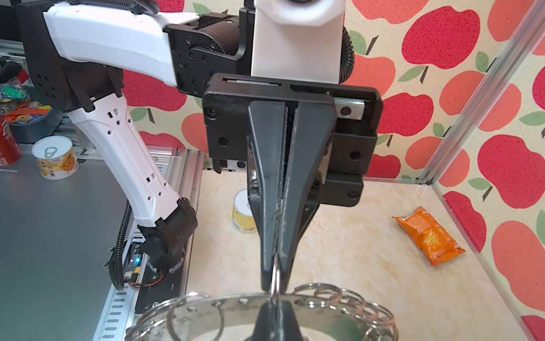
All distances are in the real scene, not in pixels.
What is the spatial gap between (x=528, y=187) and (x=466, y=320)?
0.320 metres

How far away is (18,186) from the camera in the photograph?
0.639 meters

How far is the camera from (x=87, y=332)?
482 mm

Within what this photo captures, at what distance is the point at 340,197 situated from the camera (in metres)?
0.184

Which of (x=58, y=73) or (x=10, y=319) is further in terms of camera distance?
(x=10, y=319)

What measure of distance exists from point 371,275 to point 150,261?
0.462 meters

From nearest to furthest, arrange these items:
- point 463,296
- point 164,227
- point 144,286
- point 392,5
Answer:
1. point 164,227
2. point 144,286
3. point 392,5
4. point 463,296

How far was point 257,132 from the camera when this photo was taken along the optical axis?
139mm

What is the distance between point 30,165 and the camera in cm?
68.2

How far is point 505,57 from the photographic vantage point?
684 millimetres

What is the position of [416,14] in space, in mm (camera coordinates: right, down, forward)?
(318, -323, 613)

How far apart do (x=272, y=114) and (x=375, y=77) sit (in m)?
0.649

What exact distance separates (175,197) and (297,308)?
0.435m

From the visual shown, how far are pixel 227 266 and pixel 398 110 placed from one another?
22.91 inches

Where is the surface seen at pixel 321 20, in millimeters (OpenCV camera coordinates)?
(21, -61, 121)

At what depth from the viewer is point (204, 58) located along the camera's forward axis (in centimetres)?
23.9

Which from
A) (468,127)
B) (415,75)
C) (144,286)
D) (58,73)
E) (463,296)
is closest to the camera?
(58,73)

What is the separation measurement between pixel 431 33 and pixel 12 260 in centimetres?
96.2

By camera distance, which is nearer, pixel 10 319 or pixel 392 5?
pixel 10 319

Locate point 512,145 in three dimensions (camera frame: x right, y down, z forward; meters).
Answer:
(0.588, -0.058, 0.693)

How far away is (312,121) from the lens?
0.465ft

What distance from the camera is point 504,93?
0.716 m
